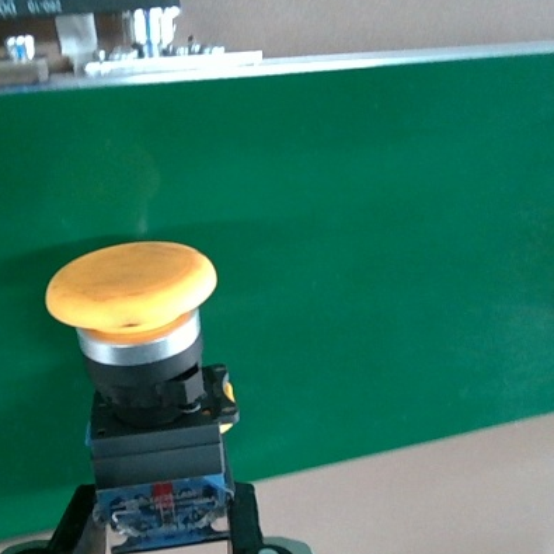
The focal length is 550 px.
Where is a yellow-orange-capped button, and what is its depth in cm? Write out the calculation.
Pixel: (121, 291)
Opposite edges: (46, 290), (212, 290)
Apparent size = 212 - 46 = 166 px
Physical size: about 3.9 cm
Depth = focal length * physical size / apparent size = 550 * 3.9 / 166 = 12.9 cm
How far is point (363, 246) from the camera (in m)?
0.175
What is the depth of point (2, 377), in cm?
16.7
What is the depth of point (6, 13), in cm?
13.9
